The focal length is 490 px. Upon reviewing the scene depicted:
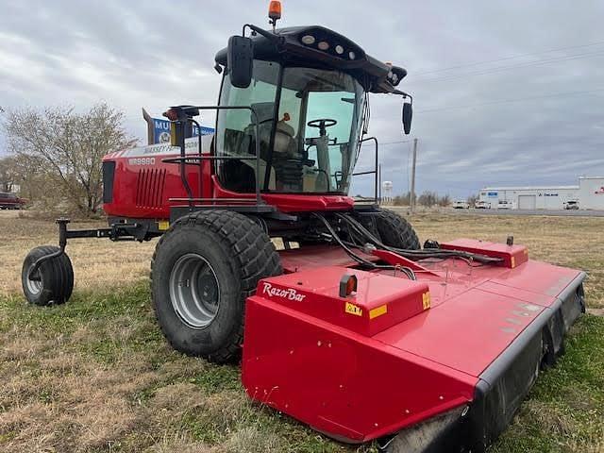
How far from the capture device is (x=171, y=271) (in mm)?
3568

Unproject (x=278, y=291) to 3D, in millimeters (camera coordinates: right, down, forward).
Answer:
(-123, 343, 2580)

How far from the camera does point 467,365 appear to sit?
1984mm

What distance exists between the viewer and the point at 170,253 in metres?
3.52

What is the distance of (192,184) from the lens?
4332 mm

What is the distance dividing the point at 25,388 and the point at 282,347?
1.65m

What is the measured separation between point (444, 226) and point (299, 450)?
69.5ft

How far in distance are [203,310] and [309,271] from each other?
3.40 feet

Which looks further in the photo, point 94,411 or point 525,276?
point 525,276

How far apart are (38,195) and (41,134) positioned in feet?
11.9

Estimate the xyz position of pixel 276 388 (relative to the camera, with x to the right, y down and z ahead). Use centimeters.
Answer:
(-13, 82, 247)

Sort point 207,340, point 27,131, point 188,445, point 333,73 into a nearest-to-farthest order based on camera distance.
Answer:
point 188,445, point 207,340, point 333,73, point 27,131

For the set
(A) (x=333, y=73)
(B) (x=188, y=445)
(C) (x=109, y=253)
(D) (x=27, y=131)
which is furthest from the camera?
(D) (x=27, y=131)

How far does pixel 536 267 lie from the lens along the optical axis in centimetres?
398

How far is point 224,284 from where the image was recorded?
3113 mm

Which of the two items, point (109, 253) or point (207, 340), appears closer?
point (207, 340)

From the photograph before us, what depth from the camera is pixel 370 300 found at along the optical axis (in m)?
2.26

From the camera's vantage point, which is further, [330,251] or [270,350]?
[330,251]

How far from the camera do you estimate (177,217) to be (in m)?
4.18

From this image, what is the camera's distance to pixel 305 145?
3.98m

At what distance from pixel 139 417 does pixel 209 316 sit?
106cm

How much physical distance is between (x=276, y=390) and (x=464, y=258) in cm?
214

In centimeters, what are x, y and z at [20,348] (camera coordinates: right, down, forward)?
(-206, 89, 355)
